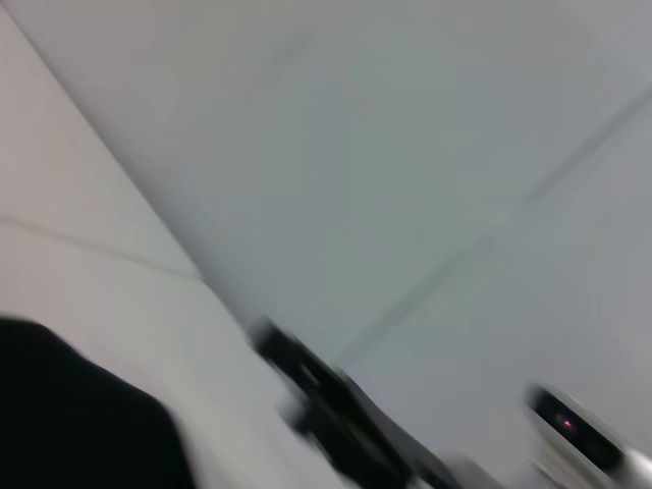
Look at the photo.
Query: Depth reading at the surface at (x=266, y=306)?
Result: 78.6 centimetres
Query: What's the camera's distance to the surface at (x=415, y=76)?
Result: 75.8 centimetres
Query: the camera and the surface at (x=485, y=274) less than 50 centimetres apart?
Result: No
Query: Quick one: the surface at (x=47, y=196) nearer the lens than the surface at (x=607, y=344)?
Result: Yes
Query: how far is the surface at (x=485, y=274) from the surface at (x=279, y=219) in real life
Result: 26.1 centimetres
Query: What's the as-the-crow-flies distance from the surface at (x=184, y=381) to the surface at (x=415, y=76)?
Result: 45.9 centimetres
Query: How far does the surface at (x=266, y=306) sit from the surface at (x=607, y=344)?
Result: 39.9 centimetres
